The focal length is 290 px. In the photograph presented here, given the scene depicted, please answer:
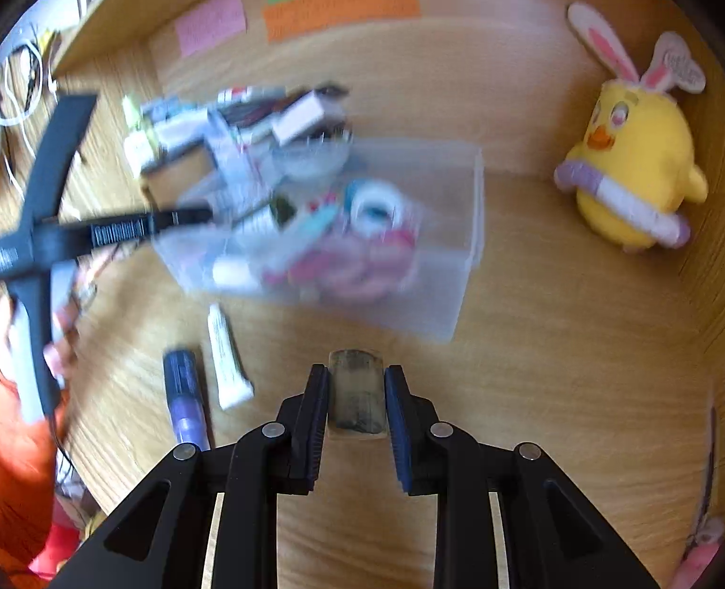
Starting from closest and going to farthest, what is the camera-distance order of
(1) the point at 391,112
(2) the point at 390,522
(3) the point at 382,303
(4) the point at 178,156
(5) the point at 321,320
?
(2) the point at 390,522, (3) the point at 382,303, (5) the point at 321,320, (4) the point at 178,156, (1) the point at 391,112

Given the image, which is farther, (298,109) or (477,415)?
(298,109)

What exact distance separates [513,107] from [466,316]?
0.279 m

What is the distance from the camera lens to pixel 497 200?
0.950 feet

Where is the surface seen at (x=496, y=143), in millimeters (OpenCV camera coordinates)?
(173, -195, 311)

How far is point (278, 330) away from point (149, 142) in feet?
1.045

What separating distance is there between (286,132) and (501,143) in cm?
27.0

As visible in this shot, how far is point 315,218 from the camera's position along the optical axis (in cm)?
21.5

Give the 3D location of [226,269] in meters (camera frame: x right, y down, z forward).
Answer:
(-0.104, -0.020, 0.206)

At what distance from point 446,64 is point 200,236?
0.326 metres

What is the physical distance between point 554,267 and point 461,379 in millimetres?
139

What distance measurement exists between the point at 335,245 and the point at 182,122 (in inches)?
11.78

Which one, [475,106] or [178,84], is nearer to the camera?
[475,106]

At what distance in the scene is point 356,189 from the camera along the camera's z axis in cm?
23.1

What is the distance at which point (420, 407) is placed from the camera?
0.086m

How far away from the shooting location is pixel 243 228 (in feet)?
0.749

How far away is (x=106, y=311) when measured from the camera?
10.11 inches

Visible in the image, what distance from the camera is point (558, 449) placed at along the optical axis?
4.67 inches

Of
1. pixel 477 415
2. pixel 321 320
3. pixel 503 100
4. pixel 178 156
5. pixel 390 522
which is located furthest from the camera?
pixel 503 100

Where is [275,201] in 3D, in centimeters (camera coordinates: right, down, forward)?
(-7.1, -7.7, 22.6)

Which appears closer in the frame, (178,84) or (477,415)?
(477,415)

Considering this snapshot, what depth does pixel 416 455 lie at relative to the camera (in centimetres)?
6.7

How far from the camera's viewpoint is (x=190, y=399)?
148 mm
